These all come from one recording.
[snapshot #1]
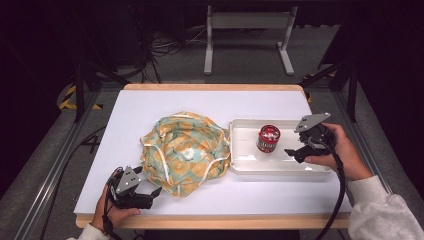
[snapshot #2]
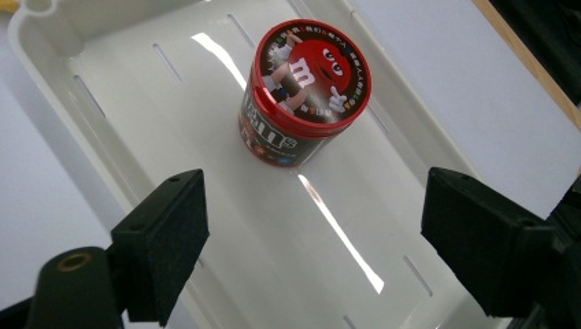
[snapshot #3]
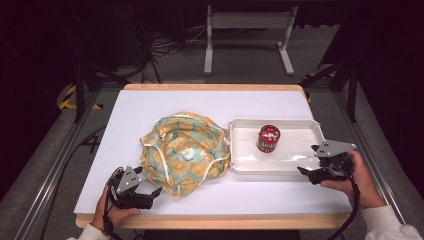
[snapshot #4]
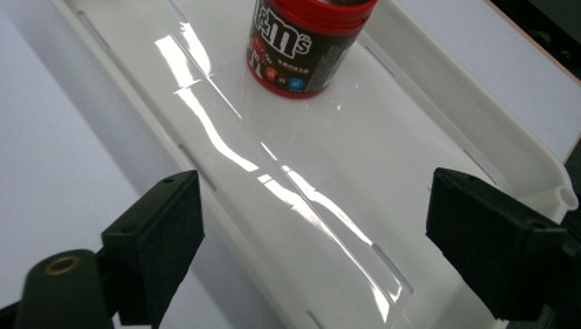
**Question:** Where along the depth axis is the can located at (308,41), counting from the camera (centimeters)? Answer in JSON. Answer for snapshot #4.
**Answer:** {"value_cm": 16.1}

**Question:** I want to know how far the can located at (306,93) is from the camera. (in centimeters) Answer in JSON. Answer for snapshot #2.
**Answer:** {"value_cm": 14.9}

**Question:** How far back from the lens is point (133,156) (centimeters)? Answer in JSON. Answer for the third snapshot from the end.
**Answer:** {"value_cm": 19.3}

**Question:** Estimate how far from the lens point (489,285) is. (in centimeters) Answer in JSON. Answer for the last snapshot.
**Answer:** {"value_cm": 7.2}

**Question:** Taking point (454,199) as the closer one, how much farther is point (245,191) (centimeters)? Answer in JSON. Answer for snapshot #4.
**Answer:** {"value_cm": 9.3}

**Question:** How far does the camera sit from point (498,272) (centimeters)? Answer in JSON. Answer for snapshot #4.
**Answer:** {"value_cm": 7.0}

